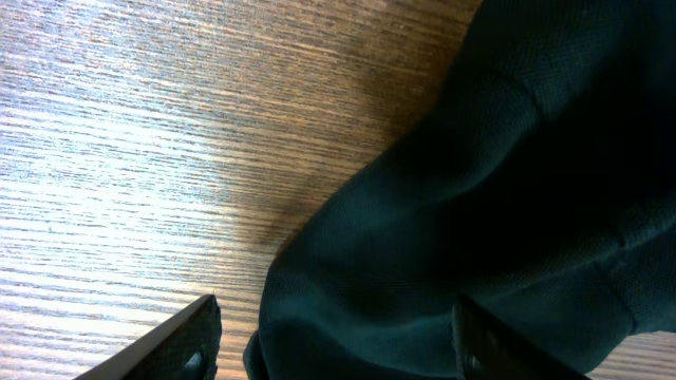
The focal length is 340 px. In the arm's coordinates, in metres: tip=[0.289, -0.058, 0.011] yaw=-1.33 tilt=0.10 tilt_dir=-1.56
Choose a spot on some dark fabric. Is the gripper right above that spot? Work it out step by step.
Dark fabric: at (510, 210)
Where the gripper would land: (332, 285)
Offset right in the image ≈ 0.052 m
Offset up in the image ≈ 0.024 m
Image right, in the arm's axes = (cos(yaw), sin(yaw)) = (cos(-1.33), sin(-1.33)) = (0.238, -0.971)
Image up, in the arm's axes = (-sin(yaw), cos(yaw)) = (0.971, 0.238)
Move = offset right · image right + offset up · image up = 0.052 · (0.238, -0.971) + 0.024 · (0.971, 0.238) = (0.036, -0.045) m
New position = tip + move = (0.289, -0.058) + (0.036, -0.045) = (0.325, -0.103) m
Length of the move = √(0.036² + (-0.045)²) = 0.058 m
Lined up (within 0.02 m)? 0.058 ≥ 0.02, so no
